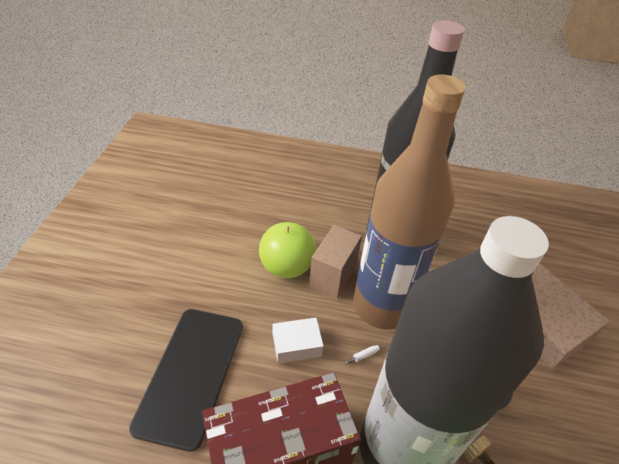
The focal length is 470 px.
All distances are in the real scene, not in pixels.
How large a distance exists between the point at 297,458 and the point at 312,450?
0.048 ft

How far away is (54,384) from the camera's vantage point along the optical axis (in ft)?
1.639

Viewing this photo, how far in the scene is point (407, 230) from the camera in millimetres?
442

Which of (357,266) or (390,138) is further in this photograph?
(357,266)

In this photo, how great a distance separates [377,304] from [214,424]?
0.220 m

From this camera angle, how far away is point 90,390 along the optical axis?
49.7cm

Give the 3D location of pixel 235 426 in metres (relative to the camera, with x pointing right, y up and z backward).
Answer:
(-0.064, -0.168, -0.410)

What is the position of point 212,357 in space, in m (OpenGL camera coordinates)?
(-0.107, -0.138, -0.521)

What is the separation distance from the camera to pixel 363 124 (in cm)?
192.4

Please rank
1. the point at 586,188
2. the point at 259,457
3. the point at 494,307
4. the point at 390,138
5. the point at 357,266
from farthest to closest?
1. the point at 586,188
2. the point at 357,266
3. the point at 390,138
4. the point at 259,457
5. the point at 494,307

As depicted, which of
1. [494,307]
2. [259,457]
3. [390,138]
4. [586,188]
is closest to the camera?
[494,307]

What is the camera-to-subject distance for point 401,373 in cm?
32.5

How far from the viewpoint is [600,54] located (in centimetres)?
239.6

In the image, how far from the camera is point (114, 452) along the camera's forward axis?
457 mm

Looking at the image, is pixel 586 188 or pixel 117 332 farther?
pixel 586 188

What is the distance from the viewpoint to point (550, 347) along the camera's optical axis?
0.531m

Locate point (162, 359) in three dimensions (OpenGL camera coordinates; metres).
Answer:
(-0.160, -0.139, -0.517)

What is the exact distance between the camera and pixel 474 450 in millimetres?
451

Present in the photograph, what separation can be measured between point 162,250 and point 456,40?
43.5 cm

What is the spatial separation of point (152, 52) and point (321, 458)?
7.341 ft

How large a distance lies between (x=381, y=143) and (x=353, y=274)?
1.300m

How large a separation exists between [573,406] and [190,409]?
0.408 m

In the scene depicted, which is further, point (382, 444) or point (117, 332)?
point (117, 332)
